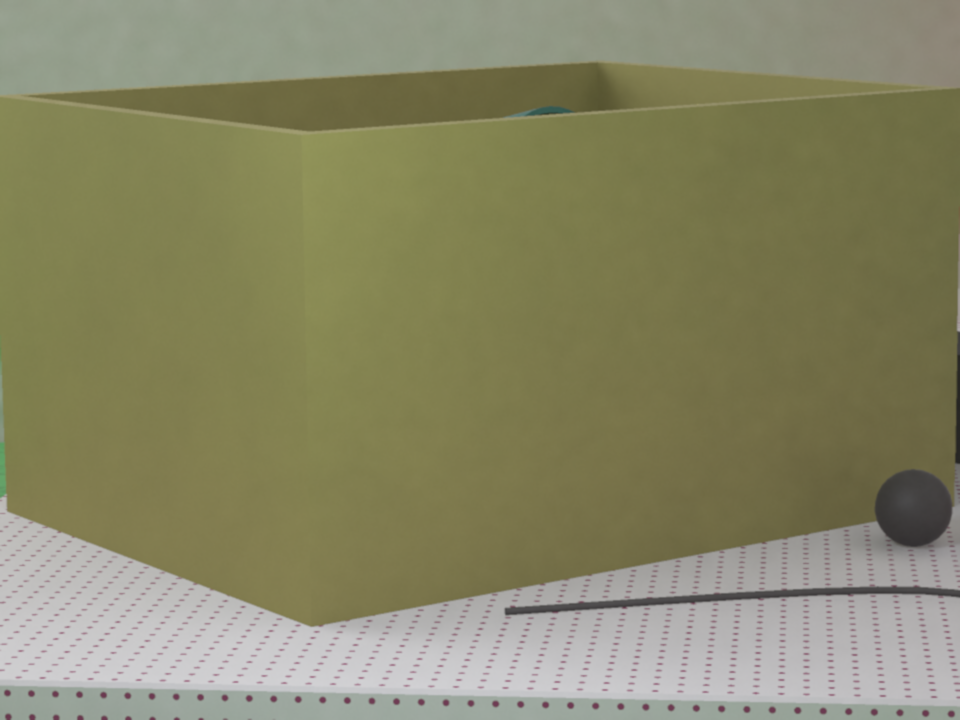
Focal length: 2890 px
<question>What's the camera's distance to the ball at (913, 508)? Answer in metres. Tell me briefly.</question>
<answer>1.41 m from the camera.</answer>
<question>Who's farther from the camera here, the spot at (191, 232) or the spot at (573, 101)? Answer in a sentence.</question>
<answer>It would be the spot at (573, 101).</answer>
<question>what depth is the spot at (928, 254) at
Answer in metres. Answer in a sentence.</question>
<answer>It's 1.48 m away.</answer>
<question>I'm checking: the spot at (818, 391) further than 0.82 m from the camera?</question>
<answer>Yes</answer>
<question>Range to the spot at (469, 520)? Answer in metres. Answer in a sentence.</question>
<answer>The spot at (469, 520) sits about 1.33 m away.</answer>
